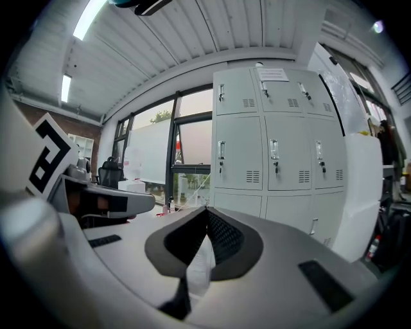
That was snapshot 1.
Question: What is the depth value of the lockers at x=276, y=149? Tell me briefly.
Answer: The depth is 459 mm.

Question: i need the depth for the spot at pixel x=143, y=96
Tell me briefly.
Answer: 1743 mm from the camera.

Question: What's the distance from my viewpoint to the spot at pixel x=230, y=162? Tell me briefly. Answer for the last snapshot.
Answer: 536 mm or so.

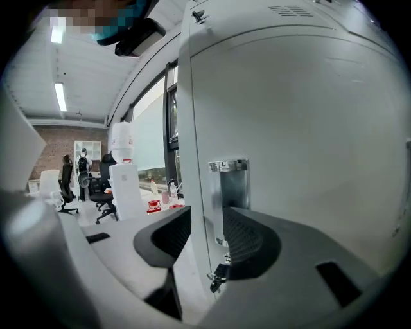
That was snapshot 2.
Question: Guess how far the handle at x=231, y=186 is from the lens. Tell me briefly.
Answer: I'd estimate 91 mm.

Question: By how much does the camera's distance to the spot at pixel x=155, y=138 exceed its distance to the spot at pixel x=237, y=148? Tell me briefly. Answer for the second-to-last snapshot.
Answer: Around 1252 mm deeper.

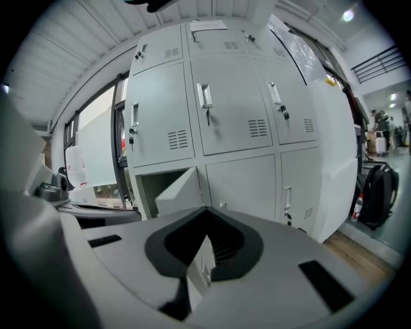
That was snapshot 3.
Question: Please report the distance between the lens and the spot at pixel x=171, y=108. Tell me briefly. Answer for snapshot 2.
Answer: Estimated at 1208 mm.

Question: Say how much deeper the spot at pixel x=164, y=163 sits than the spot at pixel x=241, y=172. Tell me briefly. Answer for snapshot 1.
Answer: The spot at pixel x=164, y=163 is 1117 mm farther back.

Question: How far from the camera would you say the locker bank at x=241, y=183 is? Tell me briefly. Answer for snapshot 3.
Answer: Depth: 338 mm.

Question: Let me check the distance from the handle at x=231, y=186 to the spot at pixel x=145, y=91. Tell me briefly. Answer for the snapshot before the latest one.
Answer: About 2715 mm.

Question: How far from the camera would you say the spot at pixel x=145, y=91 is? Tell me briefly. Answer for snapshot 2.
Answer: Estimated at 1701 mm.

